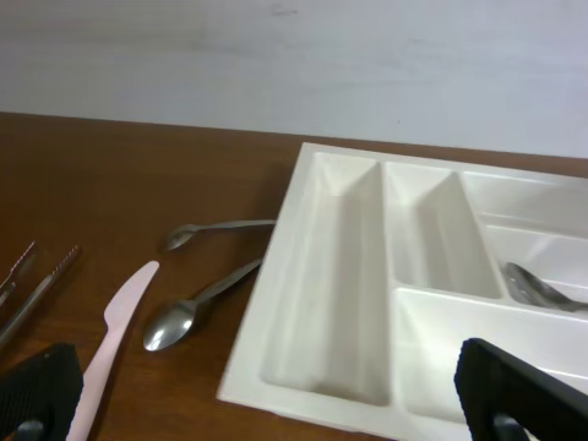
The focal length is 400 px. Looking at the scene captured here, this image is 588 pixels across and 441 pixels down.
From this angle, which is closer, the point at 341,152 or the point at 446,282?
the point at 446,282

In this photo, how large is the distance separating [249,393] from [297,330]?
0.337ft

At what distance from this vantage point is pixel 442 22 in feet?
1.711

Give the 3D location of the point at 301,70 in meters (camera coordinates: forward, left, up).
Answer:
(0.564, -0.011, 0.212)

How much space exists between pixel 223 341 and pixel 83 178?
301mm

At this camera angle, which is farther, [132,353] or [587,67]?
[587,67]

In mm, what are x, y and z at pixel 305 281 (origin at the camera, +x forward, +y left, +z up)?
(351, -10, -53)

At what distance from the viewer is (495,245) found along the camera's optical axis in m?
0.401

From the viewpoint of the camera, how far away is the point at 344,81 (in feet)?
1.871

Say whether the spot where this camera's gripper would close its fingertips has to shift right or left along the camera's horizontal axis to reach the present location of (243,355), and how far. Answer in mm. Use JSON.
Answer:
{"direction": "left", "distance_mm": 23}

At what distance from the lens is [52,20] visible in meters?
0.539

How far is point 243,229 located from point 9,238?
0.740 feet

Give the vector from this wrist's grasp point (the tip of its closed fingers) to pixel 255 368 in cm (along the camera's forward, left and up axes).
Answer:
(12.4, 1.5, -4.8)

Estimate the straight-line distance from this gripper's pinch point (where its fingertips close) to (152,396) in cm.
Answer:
19.4

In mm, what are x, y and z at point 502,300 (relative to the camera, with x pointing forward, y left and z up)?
(284, -145, -56)

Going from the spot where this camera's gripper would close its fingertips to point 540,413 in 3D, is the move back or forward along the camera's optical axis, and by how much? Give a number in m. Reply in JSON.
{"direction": "back", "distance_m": 0.025}

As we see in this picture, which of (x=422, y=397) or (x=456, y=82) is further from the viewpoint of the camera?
(x=456, y=82)

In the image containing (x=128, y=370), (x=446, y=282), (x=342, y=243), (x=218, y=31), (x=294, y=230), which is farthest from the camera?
(x=218, y=31)

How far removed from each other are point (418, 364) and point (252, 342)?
0.130 m

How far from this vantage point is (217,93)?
0.588 metres

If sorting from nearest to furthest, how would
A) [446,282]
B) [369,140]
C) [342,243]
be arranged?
1. [446,282]
2. [342,243]
3. [369,140]

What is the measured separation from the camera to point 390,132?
2.002ft

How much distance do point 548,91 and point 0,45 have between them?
2.594ft

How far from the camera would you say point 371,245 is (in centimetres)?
37.3

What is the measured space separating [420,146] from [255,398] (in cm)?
49.9

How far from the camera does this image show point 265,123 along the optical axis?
0.611 metres

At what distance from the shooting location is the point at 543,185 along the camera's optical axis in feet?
1.455
